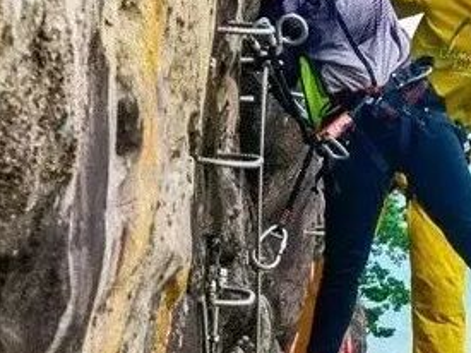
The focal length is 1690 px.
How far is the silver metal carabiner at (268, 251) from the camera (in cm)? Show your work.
Opposite edges: (278, 224), (263, 272)
Real size ≈ 19.5 cm
Size in the image = √((278 − 263)² + (272 − 224)²) = 50 px
Depth = focal length × real size / size in the image = 1690 × 19.5 / 50 = 659.1 cm
